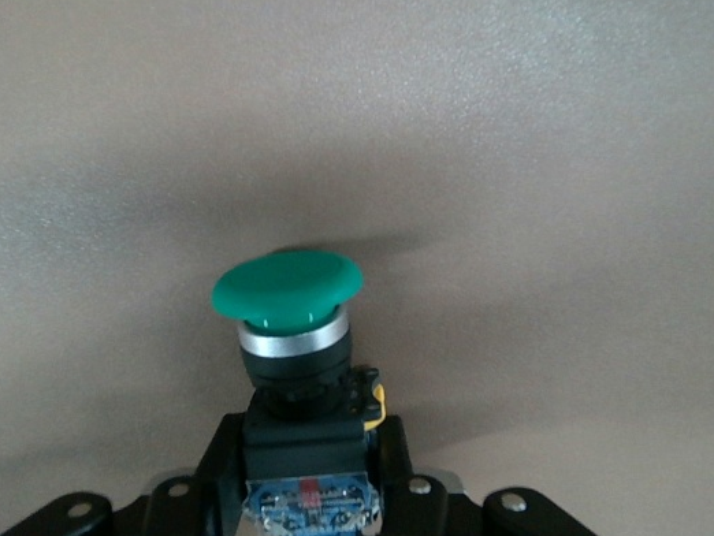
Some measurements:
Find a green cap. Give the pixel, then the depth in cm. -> (287, 287), 13 cm
